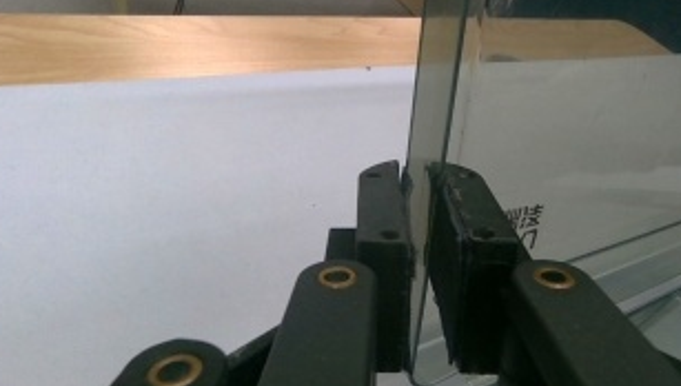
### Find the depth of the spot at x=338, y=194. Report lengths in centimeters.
21.1 cm.

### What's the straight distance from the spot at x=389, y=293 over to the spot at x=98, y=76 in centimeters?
24.7 cm.

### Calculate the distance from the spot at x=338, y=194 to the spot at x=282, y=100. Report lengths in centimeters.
6.8 cm.

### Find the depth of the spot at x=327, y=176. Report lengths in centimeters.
21.7 cm.

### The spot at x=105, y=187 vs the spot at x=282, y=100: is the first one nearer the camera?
Yes.

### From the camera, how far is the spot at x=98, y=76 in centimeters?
26.6 cm.

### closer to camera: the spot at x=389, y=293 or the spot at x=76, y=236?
The spot at x=389, y=293.

